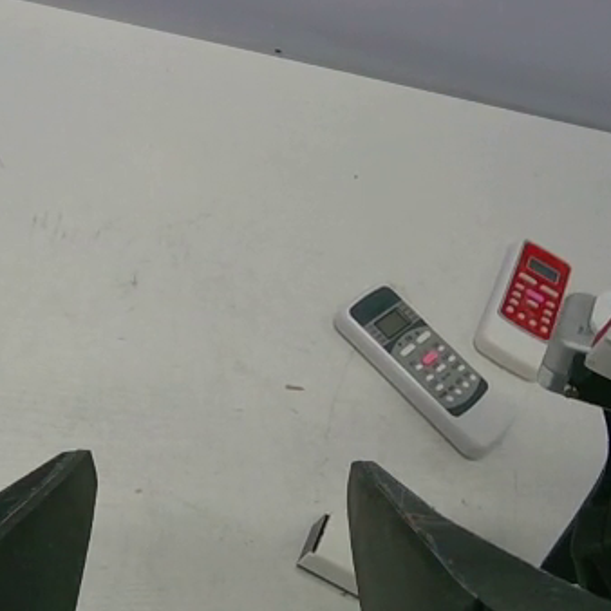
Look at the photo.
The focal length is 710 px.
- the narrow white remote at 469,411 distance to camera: 45.9cm
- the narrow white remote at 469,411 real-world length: 13.0cm
